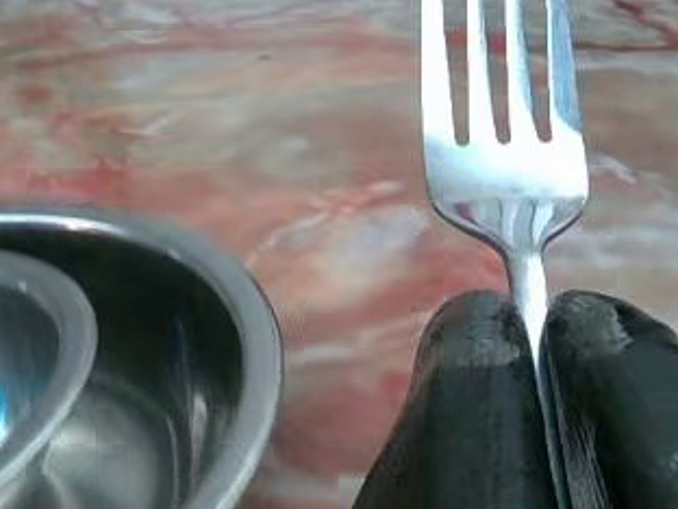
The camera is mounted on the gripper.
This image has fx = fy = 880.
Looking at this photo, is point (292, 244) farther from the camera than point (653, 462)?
Yep.
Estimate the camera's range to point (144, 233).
245 millimeters.
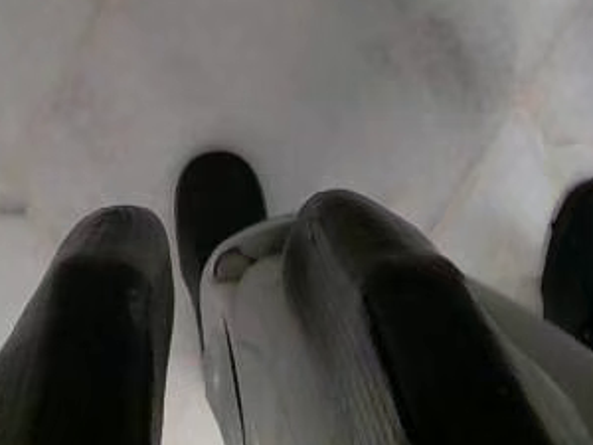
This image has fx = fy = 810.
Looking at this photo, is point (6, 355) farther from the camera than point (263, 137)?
Nope.
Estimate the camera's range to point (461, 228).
682 millimeters.
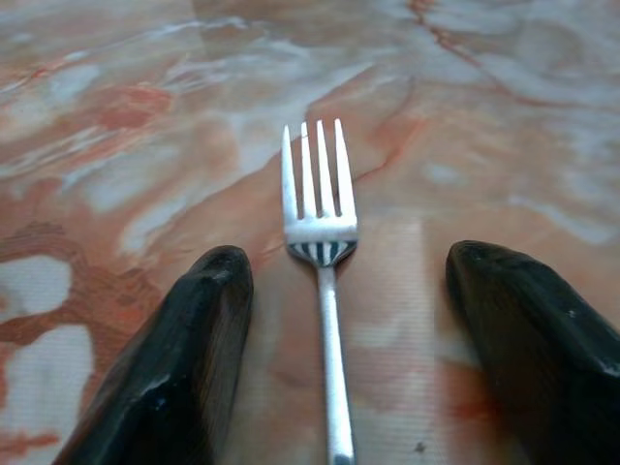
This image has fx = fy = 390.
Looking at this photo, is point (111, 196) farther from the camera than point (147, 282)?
Yep.
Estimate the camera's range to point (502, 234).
123 millimeters.
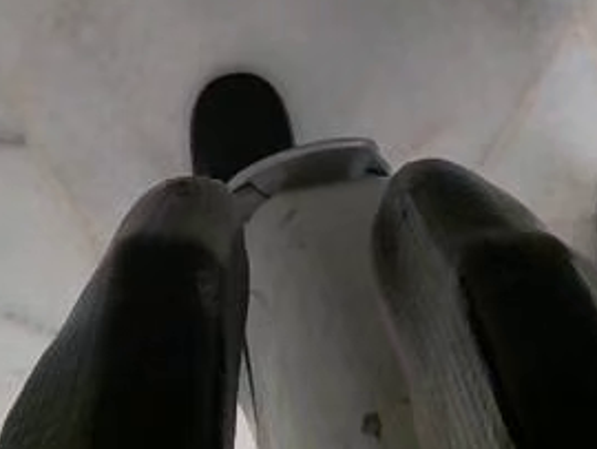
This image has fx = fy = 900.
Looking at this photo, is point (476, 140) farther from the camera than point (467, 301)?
Yep.
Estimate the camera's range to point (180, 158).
646 millimeters.
